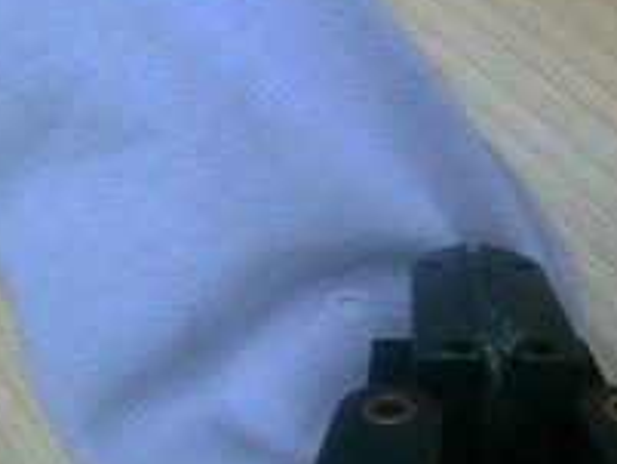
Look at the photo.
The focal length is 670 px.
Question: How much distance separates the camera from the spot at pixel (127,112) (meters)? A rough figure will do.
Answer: Close to 0.12 meters.

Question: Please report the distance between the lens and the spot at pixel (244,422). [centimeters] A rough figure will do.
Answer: 10 centimeters from the camera.

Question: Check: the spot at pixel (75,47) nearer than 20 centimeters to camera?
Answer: Yep

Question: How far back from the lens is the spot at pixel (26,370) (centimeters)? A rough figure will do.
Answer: 12 centimeters from the camera.

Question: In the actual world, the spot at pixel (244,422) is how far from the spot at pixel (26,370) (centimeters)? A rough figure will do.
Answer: About 4 centimeters, straight-line.

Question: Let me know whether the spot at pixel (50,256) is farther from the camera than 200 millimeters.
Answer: Nope

